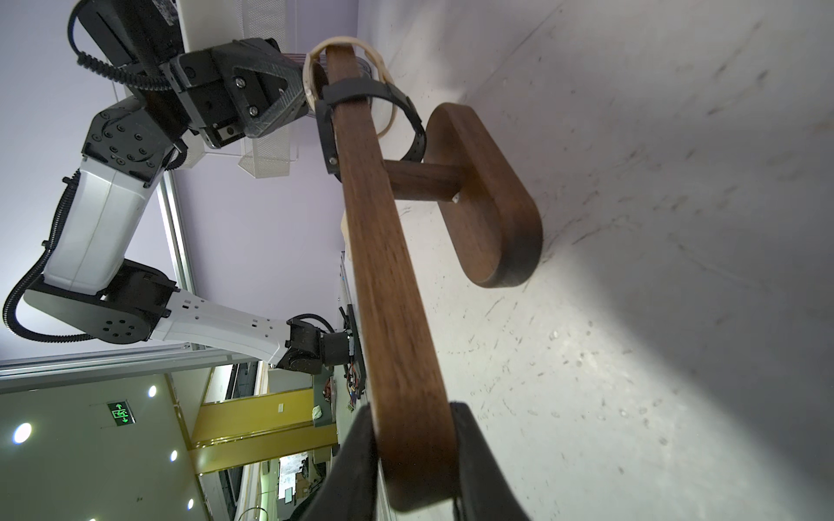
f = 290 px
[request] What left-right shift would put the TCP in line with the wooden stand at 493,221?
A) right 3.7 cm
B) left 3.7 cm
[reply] A
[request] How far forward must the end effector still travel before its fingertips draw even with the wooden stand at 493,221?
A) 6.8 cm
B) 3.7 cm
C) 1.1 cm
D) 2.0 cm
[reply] A
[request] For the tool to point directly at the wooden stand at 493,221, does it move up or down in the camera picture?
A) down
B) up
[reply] B
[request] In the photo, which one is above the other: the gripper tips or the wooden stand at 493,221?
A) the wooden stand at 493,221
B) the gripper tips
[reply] A
